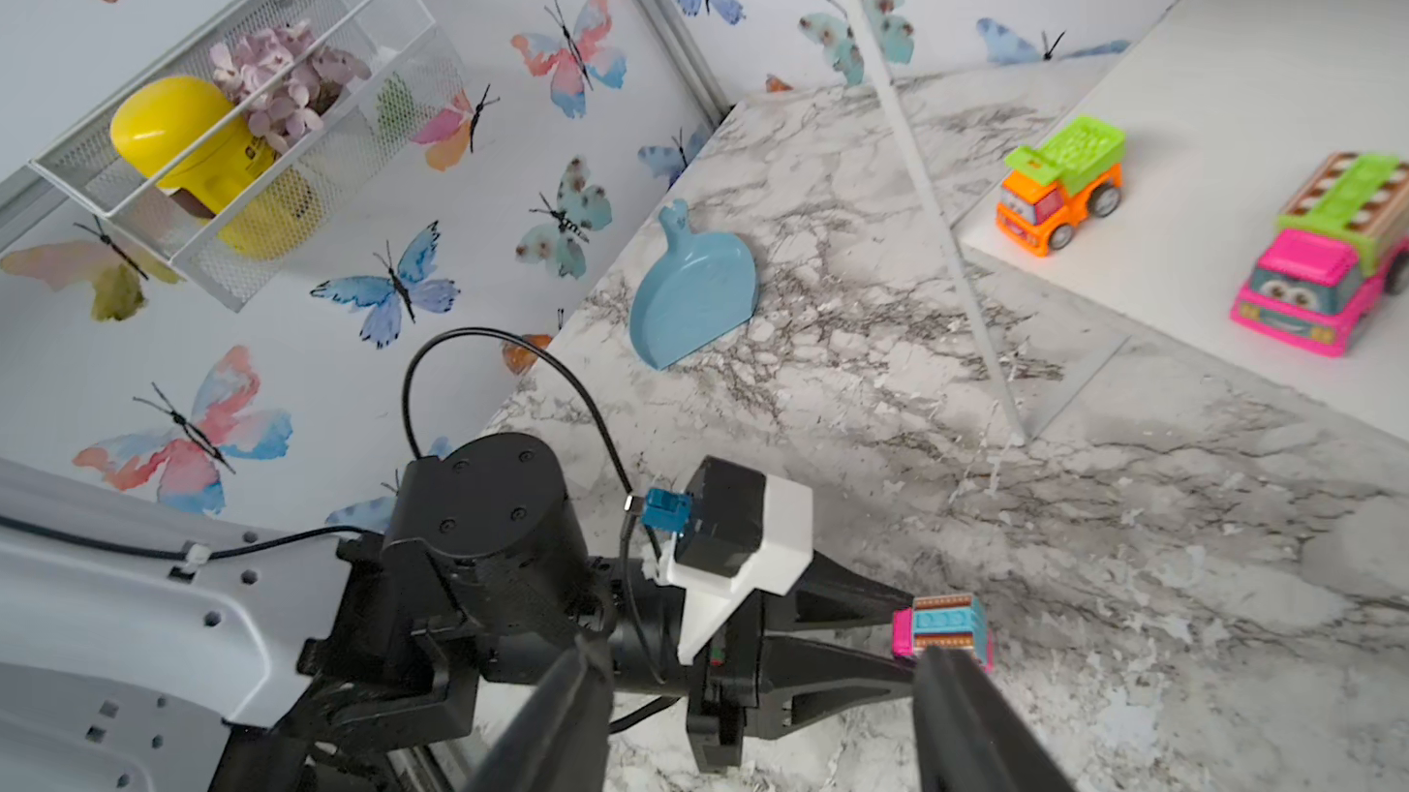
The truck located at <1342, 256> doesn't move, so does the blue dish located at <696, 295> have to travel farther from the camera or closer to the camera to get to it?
closer
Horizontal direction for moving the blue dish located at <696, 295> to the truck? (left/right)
right
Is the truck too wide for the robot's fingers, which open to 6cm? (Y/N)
N
